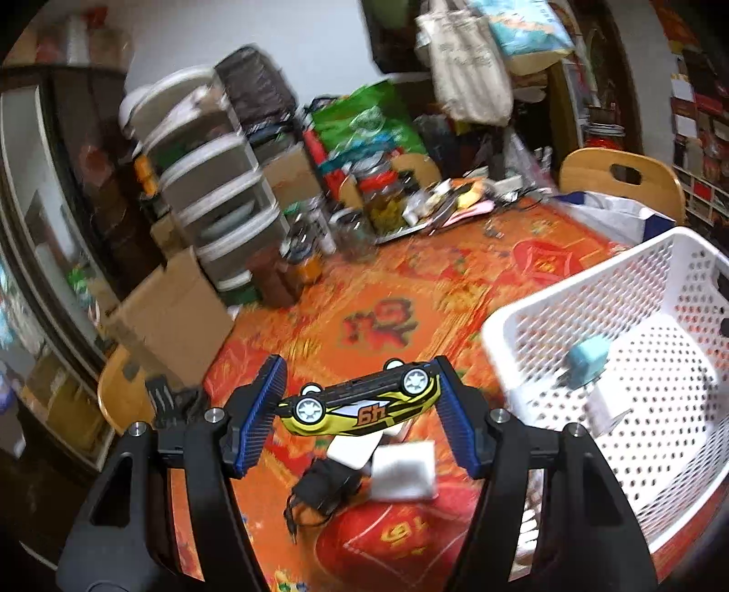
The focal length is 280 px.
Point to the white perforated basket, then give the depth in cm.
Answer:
(514, 319), 19.0 cm

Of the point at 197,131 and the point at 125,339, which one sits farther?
the point at 197,131

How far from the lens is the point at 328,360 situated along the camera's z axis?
0.408m

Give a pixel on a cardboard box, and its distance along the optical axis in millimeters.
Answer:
(169, 314), 421 millimeters

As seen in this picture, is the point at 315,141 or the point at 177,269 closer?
the point at 177,269

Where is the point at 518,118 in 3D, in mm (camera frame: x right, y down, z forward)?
(604, -648, 782)

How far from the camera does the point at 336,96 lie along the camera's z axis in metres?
1.142

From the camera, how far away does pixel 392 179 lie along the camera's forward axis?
61.0 centimetres

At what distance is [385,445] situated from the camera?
0.262m

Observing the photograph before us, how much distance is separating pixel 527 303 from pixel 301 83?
1431mm

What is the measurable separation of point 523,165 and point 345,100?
0.717 meters

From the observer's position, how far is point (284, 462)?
0.927ft

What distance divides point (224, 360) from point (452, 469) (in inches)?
18.36

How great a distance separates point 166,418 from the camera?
13.05 inches

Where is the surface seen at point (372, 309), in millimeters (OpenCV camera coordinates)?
(22, 36, 468)

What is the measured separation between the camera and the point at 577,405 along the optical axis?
7.73 inches

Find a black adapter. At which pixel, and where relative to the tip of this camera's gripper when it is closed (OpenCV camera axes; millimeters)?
[324,487], offset (-33, 151, 78)

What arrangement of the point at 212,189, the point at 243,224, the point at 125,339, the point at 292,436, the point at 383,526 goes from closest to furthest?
the point at 383,526 → the point at 292,436 → the point at 125,339 → the point at 212,189 → the point at 243,224

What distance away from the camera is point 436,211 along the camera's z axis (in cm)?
61.2

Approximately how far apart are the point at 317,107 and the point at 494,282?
3.938 ft
